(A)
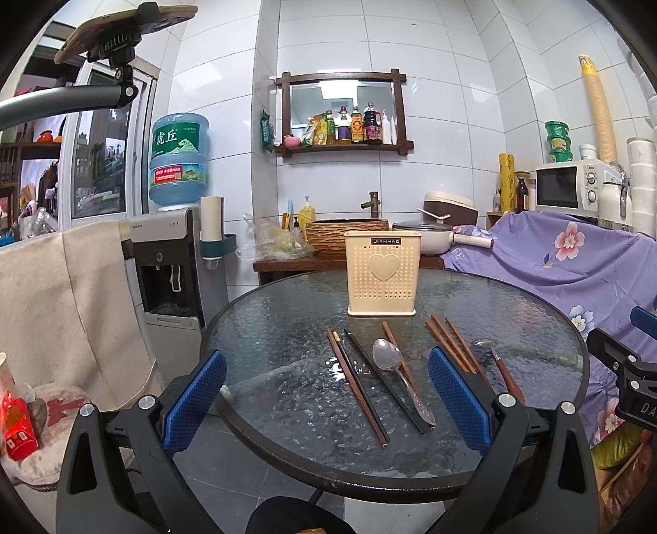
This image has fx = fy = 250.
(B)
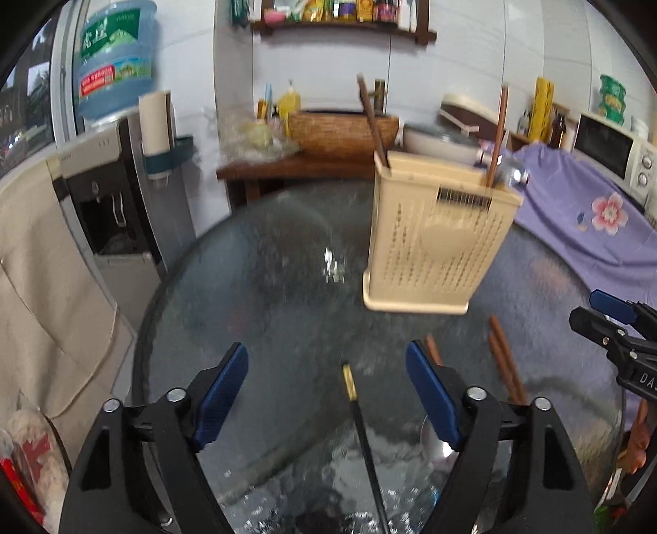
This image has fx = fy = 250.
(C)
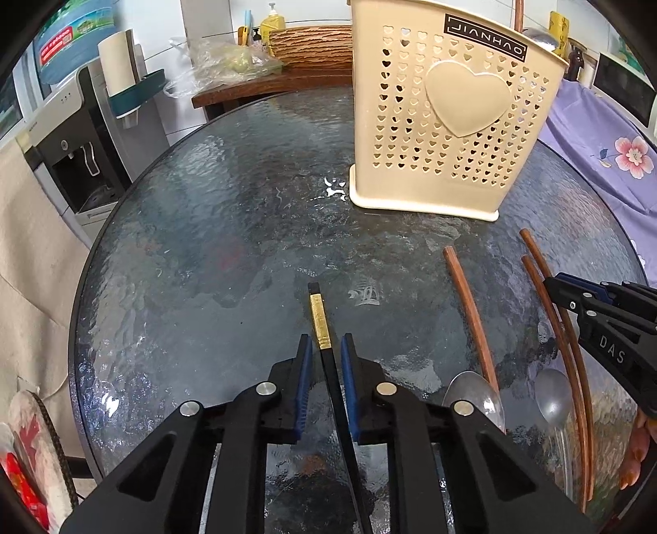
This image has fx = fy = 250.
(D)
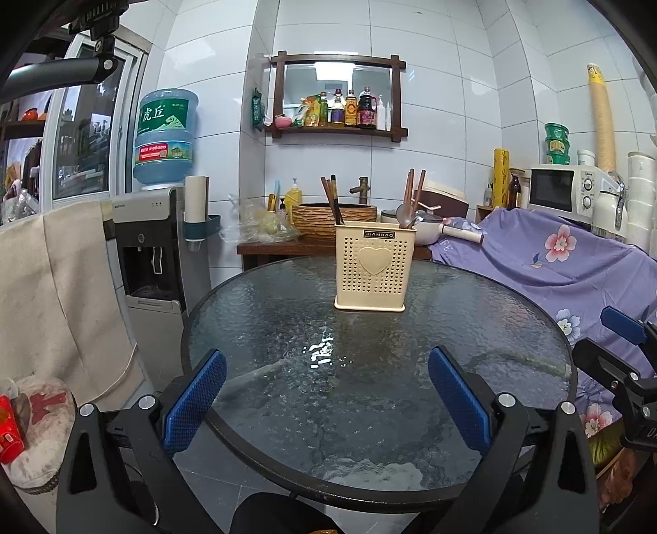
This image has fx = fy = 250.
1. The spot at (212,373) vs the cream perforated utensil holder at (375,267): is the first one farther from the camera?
No.
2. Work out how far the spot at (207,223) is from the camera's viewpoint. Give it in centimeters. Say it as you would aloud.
Eighty-four centimetres.
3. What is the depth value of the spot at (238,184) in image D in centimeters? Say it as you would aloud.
Ninety-six centimetres.
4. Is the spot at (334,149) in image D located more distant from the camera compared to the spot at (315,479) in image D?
Yes.
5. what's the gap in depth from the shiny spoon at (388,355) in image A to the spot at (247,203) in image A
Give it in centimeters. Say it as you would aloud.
Seventy-two centimetres.
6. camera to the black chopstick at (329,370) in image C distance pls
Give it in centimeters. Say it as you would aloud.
Twelve centimetres.
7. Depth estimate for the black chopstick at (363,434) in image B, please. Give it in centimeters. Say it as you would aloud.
Eighteen centimetres.
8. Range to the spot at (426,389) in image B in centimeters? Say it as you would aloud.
Eight centimetres.
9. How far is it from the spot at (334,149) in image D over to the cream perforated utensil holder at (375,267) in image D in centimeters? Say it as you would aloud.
One hundred nine centimetres.
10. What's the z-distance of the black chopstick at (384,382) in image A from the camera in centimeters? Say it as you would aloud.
Twenty-nine centimetres.
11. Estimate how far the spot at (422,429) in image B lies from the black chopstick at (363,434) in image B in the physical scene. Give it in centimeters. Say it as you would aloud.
Five centimetres.
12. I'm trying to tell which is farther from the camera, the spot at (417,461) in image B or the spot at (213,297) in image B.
The spot at (213,297) in image B.
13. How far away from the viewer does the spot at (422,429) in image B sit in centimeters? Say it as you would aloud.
Eighteen centimetres.
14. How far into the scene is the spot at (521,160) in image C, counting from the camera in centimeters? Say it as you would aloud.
Thirteen centimetres.
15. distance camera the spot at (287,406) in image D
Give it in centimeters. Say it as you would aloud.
Twenty-five centimetres.
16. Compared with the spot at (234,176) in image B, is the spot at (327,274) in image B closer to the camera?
Yes.
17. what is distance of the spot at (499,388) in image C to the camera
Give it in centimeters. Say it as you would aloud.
Eleven centimetres.
